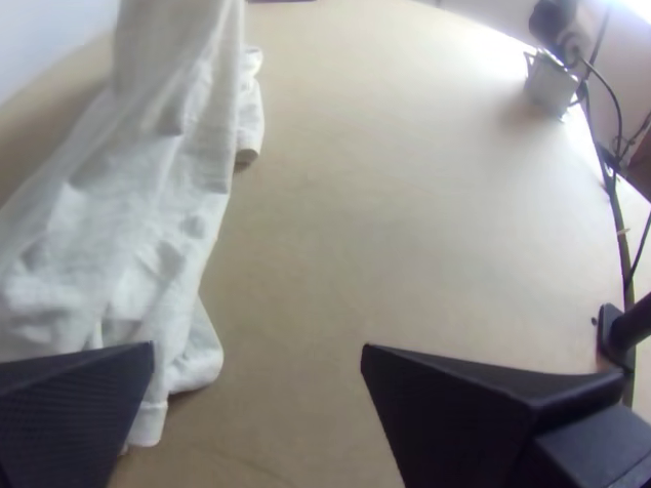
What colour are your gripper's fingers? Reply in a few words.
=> Black or dark grey
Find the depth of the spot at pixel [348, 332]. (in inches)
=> 7.5 in
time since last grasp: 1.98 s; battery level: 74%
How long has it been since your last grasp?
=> It has been 1.98 s since the last grasp.
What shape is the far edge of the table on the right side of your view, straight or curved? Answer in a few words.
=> Curved
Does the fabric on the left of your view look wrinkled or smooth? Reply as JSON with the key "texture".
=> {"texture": "wrinkled"}
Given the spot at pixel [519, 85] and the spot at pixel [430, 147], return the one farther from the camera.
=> the spot at pixel [519, 85]
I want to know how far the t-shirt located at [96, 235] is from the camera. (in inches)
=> 5.7 in
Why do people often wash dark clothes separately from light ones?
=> Dye from the dark clothes can run and stain the light ones.
